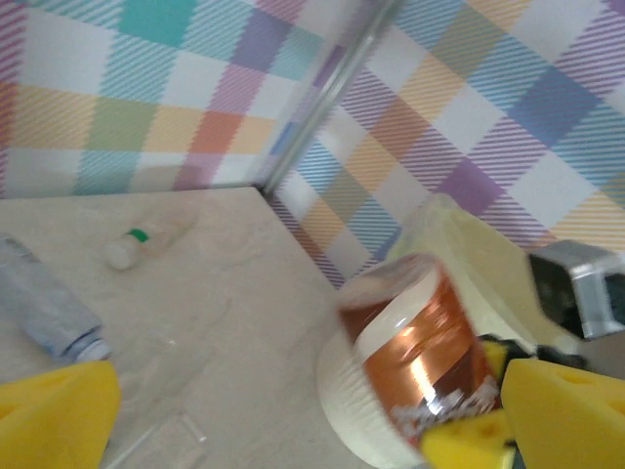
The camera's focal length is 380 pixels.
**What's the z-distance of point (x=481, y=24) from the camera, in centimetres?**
It's 61.3 centimetres away.

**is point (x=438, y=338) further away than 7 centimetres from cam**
Yes.

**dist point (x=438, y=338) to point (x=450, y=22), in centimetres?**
Estimated: 64.9 centimetres.

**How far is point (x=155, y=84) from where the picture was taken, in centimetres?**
The depth is 53.4 centimetres.

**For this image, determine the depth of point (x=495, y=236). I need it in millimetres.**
Approximately 560 millimetres.

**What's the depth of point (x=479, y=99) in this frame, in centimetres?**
Close to 63.1 centimetres.

